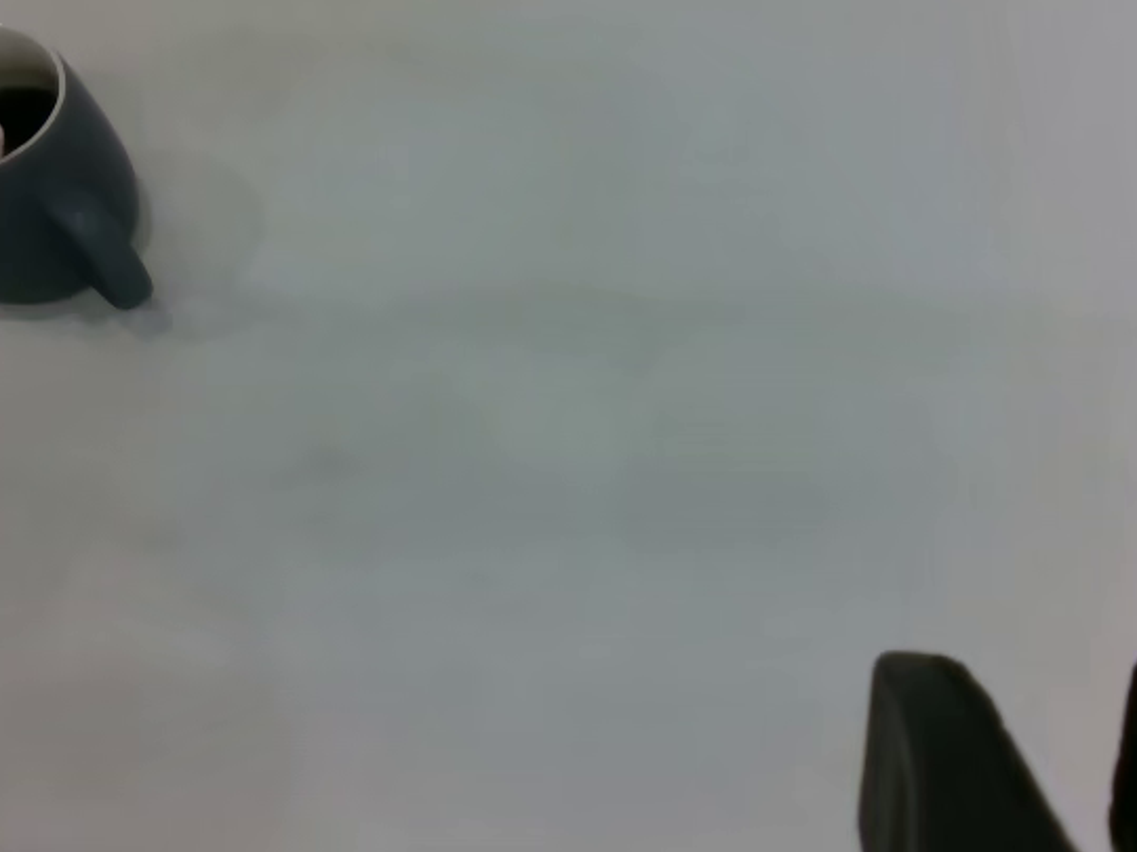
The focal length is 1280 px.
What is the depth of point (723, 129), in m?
0.608
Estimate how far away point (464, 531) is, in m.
0.505
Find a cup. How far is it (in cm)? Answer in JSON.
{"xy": [26, 228], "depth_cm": 51.2}
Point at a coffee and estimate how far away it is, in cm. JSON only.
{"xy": [22, 108], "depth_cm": 52.6}
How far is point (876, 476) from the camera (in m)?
0.518
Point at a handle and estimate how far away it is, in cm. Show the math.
Location: (125, 285)
Edges: (68, 192), (136, 304)
Size in pixels = sqrt((136 - 68)**2 + (304 - 192)**2) = 131 px
Real size ~ 5.5 cm
Depth = focal length * real size / size in pixels = 1280 * 5.5 / 131 = 53.7 cm
